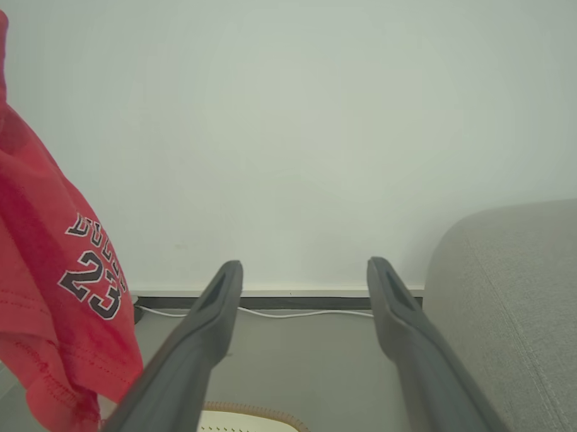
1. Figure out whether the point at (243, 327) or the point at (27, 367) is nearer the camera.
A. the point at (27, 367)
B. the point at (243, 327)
A
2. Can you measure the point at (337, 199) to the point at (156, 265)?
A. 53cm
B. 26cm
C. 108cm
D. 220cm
A
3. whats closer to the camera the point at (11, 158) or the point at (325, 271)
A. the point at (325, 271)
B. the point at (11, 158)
B
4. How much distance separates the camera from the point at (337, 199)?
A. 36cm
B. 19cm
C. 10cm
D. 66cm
D
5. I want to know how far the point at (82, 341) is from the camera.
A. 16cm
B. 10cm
A
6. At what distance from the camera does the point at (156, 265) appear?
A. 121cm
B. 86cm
B
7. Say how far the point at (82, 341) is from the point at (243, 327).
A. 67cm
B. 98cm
A
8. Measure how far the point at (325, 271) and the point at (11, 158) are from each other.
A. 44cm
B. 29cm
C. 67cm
C
